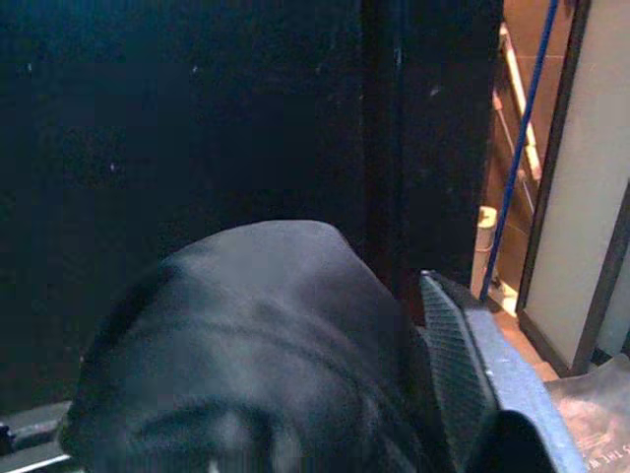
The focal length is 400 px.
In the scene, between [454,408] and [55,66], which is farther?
[55,66]

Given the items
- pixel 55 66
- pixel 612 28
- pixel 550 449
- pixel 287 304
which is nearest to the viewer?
pixel 550 449

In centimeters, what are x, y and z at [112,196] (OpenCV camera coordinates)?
(-16.7, -3.0, 32.9)

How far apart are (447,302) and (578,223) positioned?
1012 mm

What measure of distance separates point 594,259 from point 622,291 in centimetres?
9.5

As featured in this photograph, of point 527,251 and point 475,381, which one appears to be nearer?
point 475,381

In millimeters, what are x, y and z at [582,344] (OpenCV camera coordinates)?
(628, 261, 931)

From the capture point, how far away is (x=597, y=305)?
89.1cm

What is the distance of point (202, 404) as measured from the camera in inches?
2.58

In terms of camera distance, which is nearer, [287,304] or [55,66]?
[287,304]

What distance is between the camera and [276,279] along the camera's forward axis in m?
0.088

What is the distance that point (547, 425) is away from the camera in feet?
0.198

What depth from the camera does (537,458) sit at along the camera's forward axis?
6.1 centimetres

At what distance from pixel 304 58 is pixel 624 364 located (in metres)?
1.072

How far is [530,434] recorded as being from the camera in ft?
0.199

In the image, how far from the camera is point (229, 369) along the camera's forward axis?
0.069 m

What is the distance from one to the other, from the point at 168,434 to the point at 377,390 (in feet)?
0.132

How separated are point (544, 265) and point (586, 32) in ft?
1.806

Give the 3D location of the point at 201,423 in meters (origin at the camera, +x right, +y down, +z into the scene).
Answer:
(-0.018, 0.031, 0.065)

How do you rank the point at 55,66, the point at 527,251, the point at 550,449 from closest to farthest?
the point at 550,449, the point at 55,66, the point at 527,251

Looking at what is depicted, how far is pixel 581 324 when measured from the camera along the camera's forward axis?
0.926 m

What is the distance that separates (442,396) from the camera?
0.083 metres
